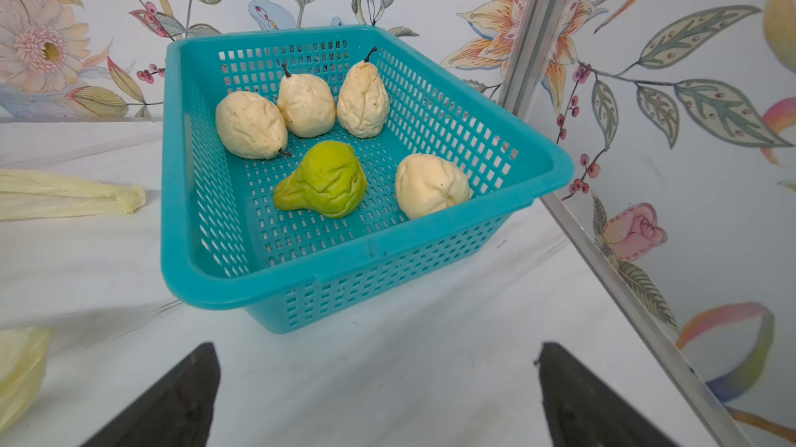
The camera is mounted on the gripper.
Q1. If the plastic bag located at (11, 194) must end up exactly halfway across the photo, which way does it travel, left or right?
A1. Right

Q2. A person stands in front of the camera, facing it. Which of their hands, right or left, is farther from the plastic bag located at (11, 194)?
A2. Left

